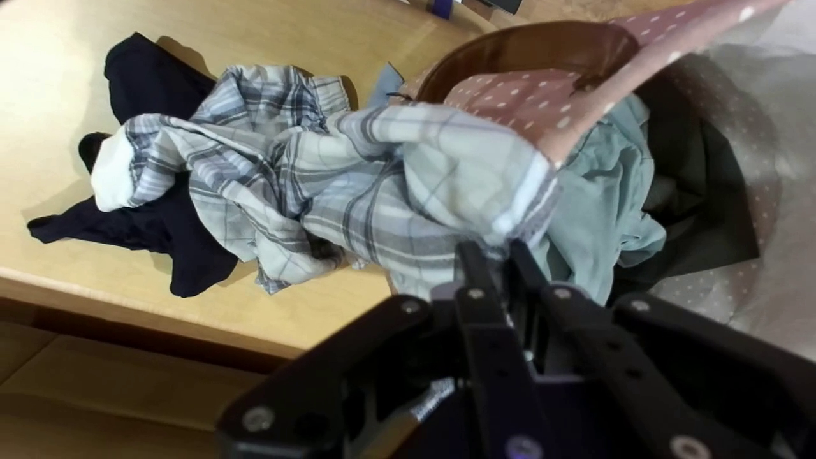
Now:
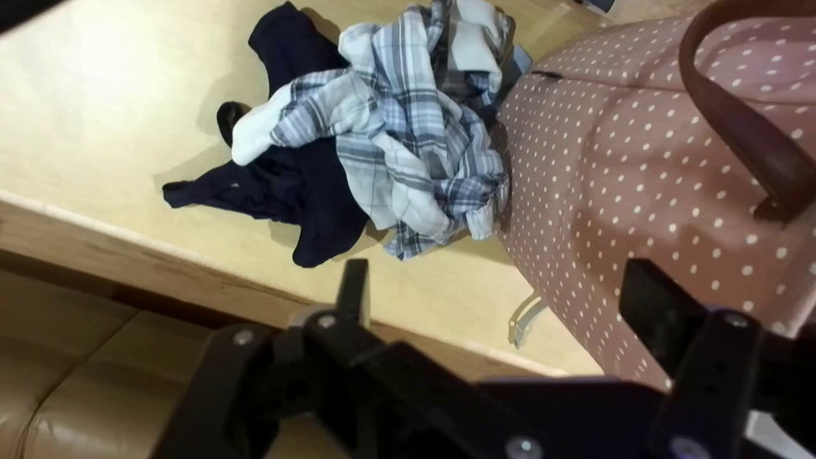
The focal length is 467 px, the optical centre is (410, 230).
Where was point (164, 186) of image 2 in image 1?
[30, 222]
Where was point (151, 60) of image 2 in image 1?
[4, 95]
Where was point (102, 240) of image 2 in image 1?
hidden
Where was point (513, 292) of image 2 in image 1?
hidden
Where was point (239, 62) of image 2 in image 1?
[98, 93]
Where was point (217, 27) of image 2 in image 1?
[70, 58]
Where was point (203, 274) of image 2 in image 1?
hidden
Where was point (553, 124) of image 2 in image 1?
hidden
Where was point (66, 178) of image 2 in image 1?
out of view
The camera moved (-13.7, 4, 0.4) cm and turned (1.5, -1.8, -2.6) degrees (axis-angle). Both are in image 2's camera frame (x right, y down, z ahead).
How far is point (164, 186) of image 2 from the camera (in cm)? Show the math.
Same point in image 1: (30, 222)
Lens distortion: small
Without the rotation = (30, 222) rotated by (-1.5, 1.8, 2.6) degrees = (54, 218)
Parallax in x = 54 − 164 = -110 px
Pixels from centre = 54 − 410 = -356 px
Depth = (focal length × move right − pixels from centre × move ahead) ÷ parallax = (467 × (-13.7) − (-356) × 0.4) ÷ (-110) = (-6397.9 − (-142.4)) ÷ (-110) = -6255.5 ÷ (-110) = 56.9 cm
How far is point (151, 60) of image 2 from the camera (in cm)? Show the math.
Same point in image 1: (4, 95)
Lens distortion: small
Without the rotation = (4, 95) rotated by (-1.5, 1.8, 2.6) degrees = (38, 94)
Parallax in x = 38 − 151 = -113 px
Pixels from centre = 38 − 410 = -372 px
Depth = (focal length × move right − pixels from centre × move ahead) ÷ parallax = (467 × (-13.7) − (-372) × 0.4) ÷ (-113) = (-6397.9 − (-148.8)) ÷ (-113) = -6249.1 ÷ (-113) = 55.3 cm
